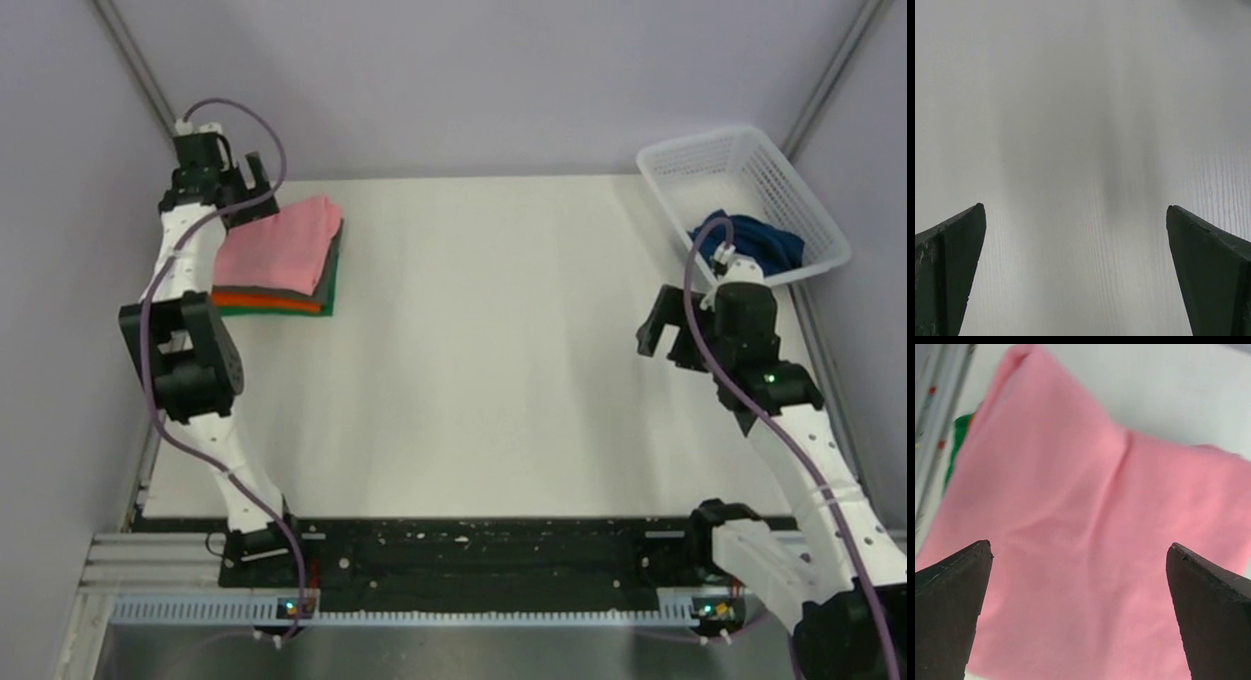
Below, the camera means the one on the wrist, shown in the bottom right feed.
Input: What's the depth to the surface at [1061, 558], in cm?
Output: 21.5 cm.
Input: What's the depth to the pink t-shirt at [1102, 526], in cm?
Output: 22.7 cm.
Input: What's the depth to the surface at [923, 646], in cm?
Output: 8.6 cm.
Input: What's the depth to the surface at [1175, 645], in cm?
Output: 22.6 cm.
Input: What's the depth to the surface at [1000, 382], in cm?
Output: 17.2 cm.
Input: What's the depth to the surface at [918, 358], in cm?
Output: 29.0 cm.
